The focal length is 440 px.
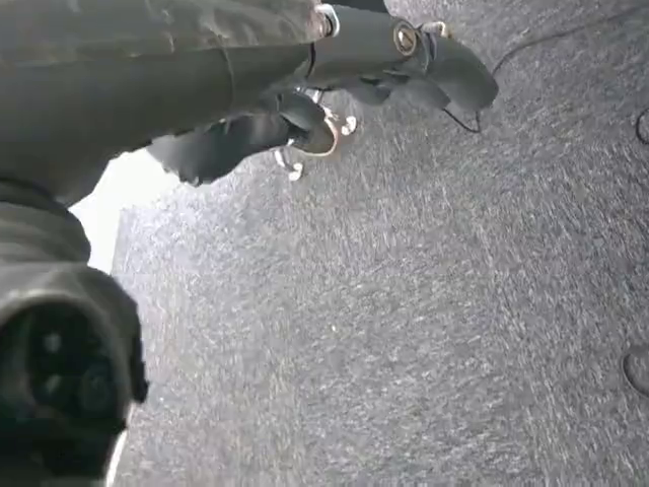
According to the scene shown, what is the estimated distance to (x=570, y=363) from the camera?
0.555 meters

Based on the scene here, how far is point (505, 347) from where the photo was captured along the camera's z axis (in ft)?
2.034

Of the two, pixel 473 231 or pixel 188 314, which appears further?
pixel 188 314

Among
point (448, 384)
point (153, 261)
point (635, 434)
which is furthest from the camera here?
point (153, 261)

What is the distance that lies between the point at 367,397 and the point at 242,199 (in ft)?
2.037

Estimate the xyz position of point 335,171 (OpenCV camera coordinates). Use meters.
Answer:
(0.026, -0.158, 0.967)

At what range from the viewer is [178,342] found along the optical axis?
3.914 ft

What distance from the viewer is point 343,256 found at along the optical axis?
88.7 cm

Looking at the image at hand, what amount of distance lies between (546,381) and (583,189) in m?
0.286

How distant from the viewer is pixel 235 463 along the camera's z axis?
0.939 m

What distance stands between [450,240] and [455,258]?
33 millimetres

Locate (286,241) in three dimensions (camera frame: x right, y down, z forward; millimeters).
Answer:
(-84, -4, 1011)

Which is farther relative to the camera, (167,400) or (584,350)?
(167,400)

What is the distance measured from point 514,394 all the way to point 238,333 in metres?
0.649

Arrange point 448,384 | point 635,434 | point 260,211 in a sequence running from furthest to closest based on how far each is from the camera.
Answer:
1. point 260,211
2. point 448,384
3. point 635,434

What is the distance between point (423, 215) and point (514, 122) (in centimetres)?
22.4

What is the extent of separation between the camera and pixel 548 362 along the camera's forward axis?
0.573 m

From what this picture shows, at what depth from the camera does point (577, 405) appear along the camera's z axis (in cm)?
53.5

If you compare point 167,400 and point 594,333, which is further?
point 167,400

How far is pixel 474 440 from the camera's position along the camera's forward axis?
0.616 metres

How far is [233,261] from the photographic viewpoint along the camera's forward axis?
3.674 feet

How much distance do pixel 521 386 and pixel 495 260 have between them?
193 mm

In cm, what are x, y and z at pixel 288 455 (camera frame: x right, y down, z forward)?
(-6.8, 40.9, 84.7)
